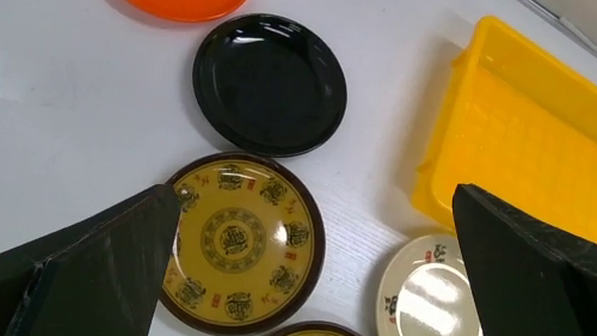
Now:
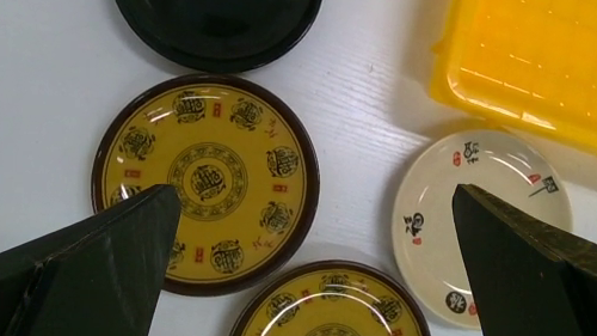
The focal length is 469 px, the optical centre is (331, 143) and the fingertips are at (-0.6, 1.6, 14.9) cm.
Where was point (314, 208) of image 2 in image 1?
[317, 276]
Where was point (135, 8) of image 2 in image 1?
[206, 93]
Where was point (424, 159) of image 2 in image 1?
[403, 253]
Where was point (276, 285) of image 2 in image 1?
out of view
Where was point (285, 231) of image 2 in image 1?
[290, 292]
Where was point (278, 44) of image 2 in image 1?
[305, 144]
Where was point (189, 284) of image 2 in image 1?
[204, 323]
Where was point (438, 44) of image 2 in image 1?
[422, 166]
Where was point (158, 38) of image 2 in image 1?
[218, 118]
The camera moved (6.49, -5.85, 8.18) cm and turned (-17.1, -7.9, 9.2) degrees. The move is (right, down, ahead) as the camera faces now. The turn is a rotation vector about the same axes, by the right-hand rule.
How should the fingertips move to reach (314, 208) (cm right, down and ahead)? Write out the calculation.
Match in image 1: (317, 276)
Lens distortion: small
With the camera's turn undone = (317, 276) rotated by (17.1, 7.9, -9.2) degrees = (391, 129)
Shift in y = 129 - 208 = -79 px
Pixels from centre = 129 - 143 = -14 px
Depth = (focal length * move down - pixels from centre * move ahead) / shift = (469 * (-5.85) - (-14) * 8.18) / (-79) = (-2743.65 - (-114.52)) / (-79) = -2629.13 / (-79) = 33.3 cm
Right of the camera = (x - centre x) * depth / focal length = (314 - 331) * 33.3 / 469 = -1.2 cm
Down from the camera = (y - centre y) * depth / focal length = (208 - 143) * 33.3 / 469 = 4.6 cm
From the fingertips = (right, down, depth) - fingertips = (-1.2, 4.6, 33.3) - (-0.6, 1.6, 14.9) = (-0.6, 3.0, 18.4) cm
Between the fingers? no
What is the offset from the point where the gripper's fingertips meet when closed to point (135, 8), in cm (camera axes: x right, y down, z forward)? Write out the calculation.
Match in image 1: (206, 93)
Lens distortion: small
With the camera's turn undone = (206, 93) rotated by (17.1, 7.9, -9.2) degrees = (249, -36)
Shift in x = 249 - 135 = 114 px
Pixels from centre = 249 - 331 = -82 px
Depth = (focal length * move right - pixels from centre * move ahead) / shift = (469 * 6.49 - (-82) * 8.18) / 114 = (3043.81 - (-670.76)) / 114 = 3714.57 / 114 = 32.6 cm
Right of the camera = (x - centre x) * depth / focal length = (135 - 331) * 32.6 / 469 = -13.6 cm
Down from the camera = (y - centre y) * depth / focal length = (8 - 143) * 32.6 / 469 = -9.4 cm
From the fingertips = (right, down, depth) - fingertips = (-13.6, -9.4, 32.6) - (-0.6, 1.6, 14.9) = (-13.0, -11.0, 17.7) cm
Between the fingers? no
